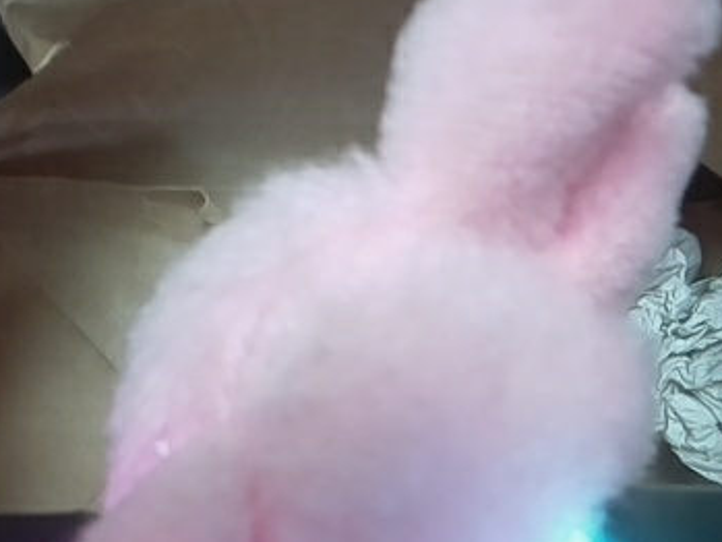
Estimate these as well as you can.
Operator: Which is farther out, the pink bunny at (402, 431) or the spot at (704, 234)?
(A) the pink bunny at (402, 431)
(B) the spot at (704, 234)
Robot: B
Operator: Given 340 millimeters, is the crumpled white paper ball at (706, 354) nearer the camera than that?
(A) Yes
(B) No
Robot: A
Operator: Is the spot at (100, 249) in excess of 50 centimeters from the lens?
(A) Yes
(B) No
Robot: B
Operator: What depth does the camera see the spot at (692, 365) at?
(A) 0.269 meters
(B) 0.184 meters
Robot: B
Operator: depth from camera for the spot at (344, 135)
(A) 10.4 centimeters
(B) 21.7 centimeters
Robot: B
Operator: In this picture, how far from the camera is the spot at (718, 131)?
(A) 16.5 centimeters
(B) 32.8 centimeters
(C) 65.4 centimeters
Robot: A
